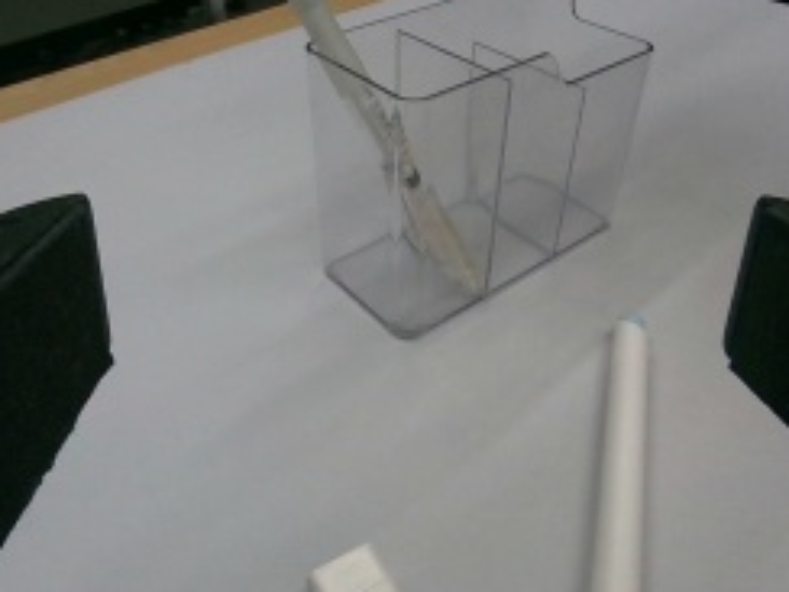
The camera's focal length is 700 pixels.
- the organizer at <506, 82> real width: 135 mm
